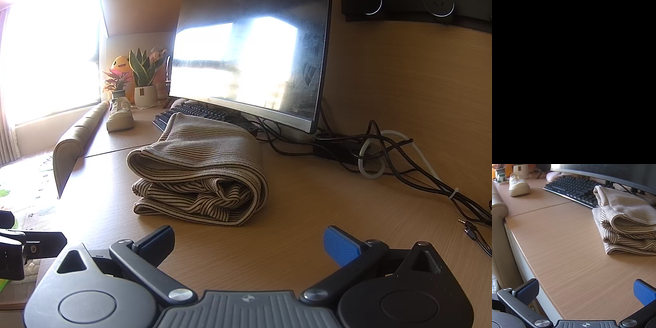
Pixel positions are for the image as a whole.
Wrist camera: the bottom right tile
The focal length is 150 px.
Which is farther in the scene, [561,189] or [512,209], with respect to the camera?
[561,189]

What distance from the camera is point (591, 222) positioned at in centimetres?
38.7

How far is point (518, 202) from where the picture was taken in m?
0.556

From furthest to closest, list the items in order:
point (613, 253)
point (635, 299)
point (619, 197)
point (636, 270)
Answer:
1. point (619, 197)
2. point (613, 253)
3. point (636, 270)
4. point (635, 299)

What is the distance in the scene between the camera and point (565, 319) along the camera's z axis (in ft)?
0.567

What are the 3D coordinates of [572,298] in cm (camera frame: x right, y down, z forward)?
(-0.3, 7.4, 19.9)

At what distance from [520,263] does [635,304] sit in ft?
0.986

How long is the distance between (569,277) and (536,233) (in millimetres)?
163

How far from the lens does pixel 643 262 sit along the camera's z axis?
0.828ft

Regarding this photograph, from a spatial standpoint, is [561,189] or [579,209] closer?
[579,209]

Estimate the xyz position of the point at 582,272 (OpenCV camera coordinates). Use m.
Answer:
(0.013, 0.044, 0.240)

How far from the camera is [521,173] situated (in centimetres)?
109.7

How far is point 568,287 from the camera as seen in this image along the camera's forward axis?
0.215 meters

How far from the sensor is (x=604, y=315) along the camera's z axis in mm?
173

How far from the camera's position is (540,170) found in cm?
107.3

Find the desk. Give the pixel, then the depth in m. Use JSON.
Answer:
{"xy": [565, 252], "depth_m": 0.285}

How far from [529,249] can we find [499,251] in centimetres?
24.6

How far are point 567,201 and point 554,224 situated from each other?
192 mm
